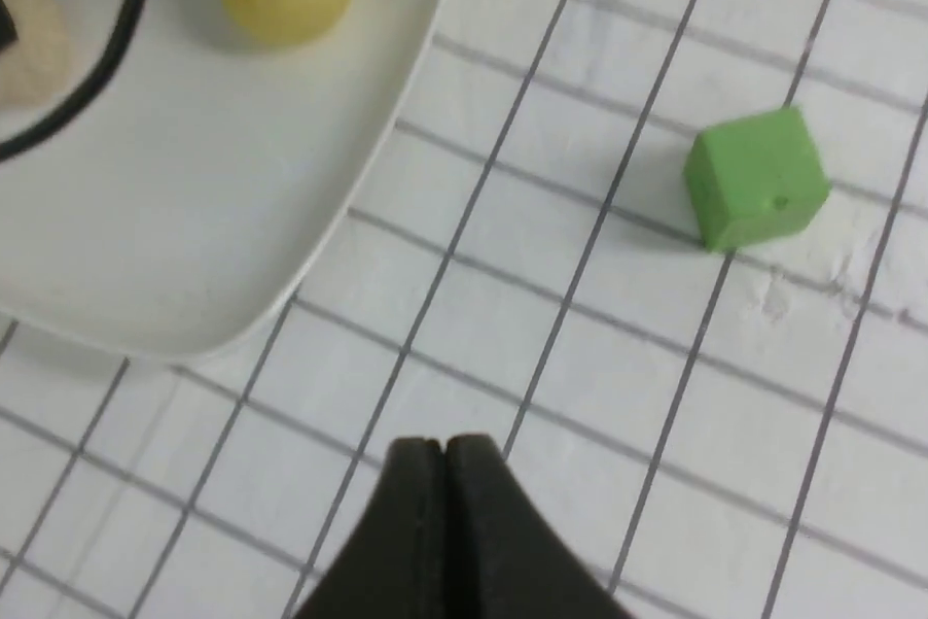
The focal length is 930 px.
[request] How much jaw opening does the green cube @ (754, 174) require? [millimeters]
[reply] I'd estimate 45 millimeters.
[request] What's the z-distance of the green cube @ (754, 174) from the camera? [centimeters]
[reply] About 32.2 centimeters.
